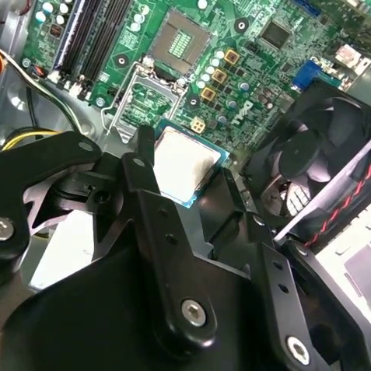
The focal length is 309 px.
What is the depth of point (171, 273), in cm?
6.9
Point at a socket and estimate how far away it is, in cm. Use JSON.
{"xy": [178, 36], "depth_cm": 25.9}
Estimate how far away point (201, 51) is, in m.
0.265
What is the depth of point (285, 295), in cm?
8.1
